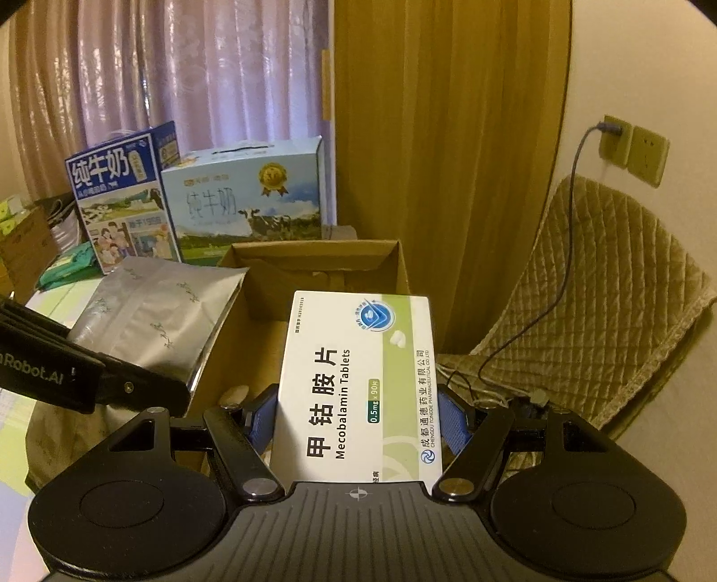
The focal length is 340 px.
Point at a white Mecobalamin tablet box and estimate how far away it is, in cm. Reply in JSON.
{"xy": [357, 413], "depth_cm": 12.4}
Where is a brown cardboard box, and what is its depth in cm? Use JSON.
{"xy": [247, 350], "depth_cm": 42.8}
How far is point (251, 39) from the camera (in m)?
0.983
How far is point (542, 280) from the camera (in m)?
0.638
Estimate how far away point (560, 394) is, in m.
0.553
